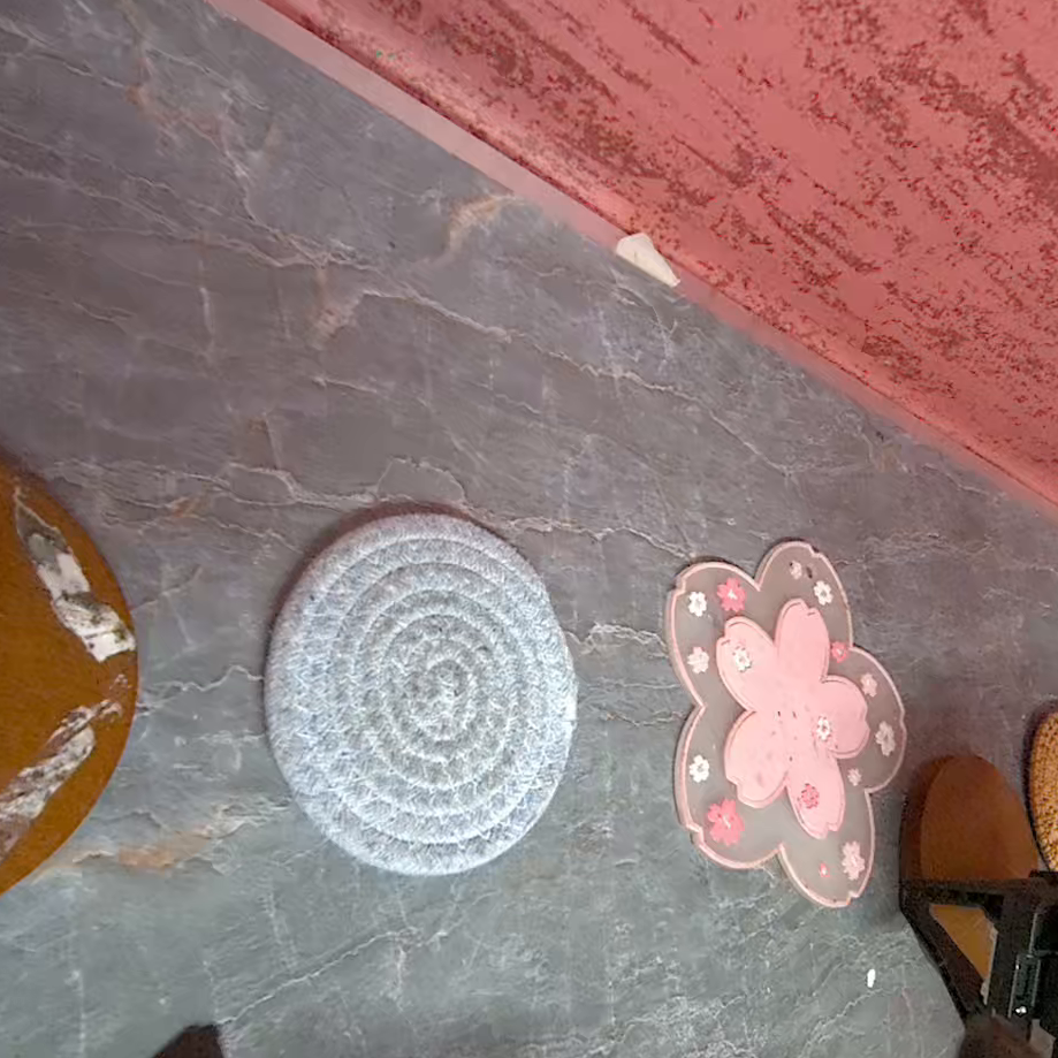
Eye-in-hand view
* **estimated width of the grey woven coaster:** 4.0 inches
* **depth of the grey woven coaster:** 9.7 inches
